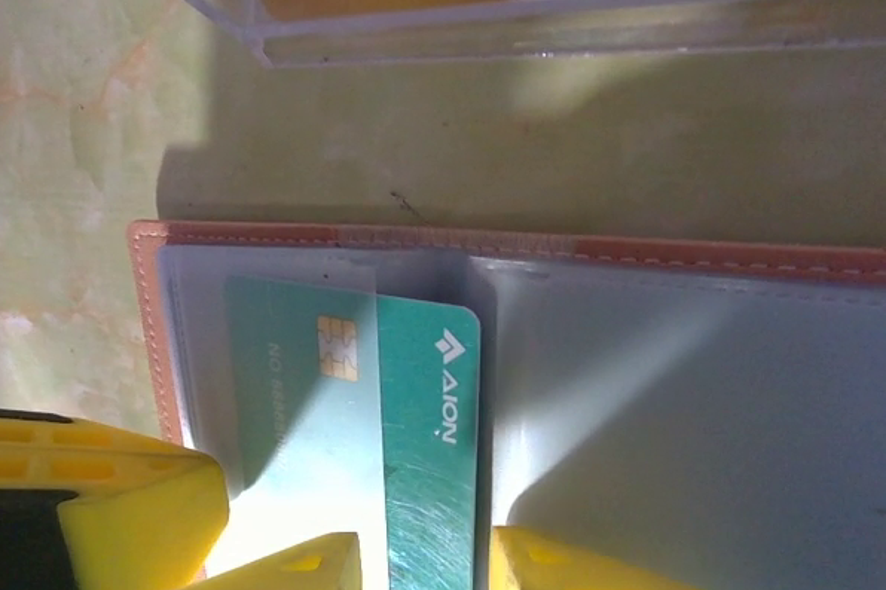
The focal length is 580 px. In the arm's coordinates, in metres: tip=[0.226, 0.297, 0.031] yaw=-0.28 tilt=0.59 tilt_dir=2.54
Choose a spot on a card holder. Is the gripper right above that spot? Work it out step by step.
Card holder: pixel (678, 419)
Where the gripper would land: (451, 530)
Error right in the image ≈ 0.032 m
Error up in the image ≈ 0.025 m
Image right, in the arm's axes = (cos(yaw), sin(yaw)) = (cos(-0.28), sin(-0.28)) = (0.961, -0.276)
Image up, in the arm's axes = (-sin(yaw), cos(yaw)) = (0.276, 0.961)
Move = error right · image right + error up · image up = 0.032 · (0.961, -0.276) + 0.025 · (0.276, 0.961) = (0.038, 0.015) m
Target = tip + move = (0.226, 0.297) + (0.038, 0.015) = (0.264, 0.312) m
Length of the move = √(0.038² + 0.015²) = 0.041 m
Lined up (within 0.02 m)? 0.041 ≥ 0.02, so no
